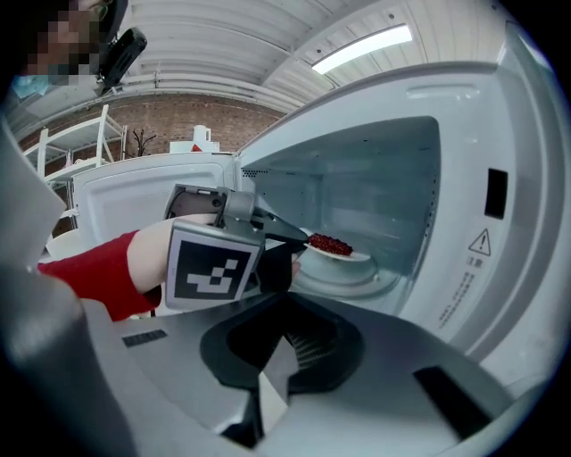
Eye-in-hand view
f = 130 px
Question: From where this photo was taken, how far away is the surface at (257,126)? Measure in metres. No need to be exact. Digits only.
Answer: 1.62

Question: Distance of the surface at (177,208) from the lens? Measure in metres. No need to be exact. Digits only.
Answer: 0.14

Question: Does the surface at (311,205) or the surface at (256,128) sit farther from the camera?
Answer: surface at (256,128)

Question: The surface at (263,173) — depth? Measure in metres. No need to be exact. Digits only.
Answer: 0.28

Question: Give the 3D distance separating the surface at (215,146) and the surface at (246,185). Measure in metres. No need to be exact. Digits only.
Answer: 1.11

Question: Find which of the surface at (246,185) and the surface at (215,146) lies farther from the camera.
Answer: surface at (215,146)

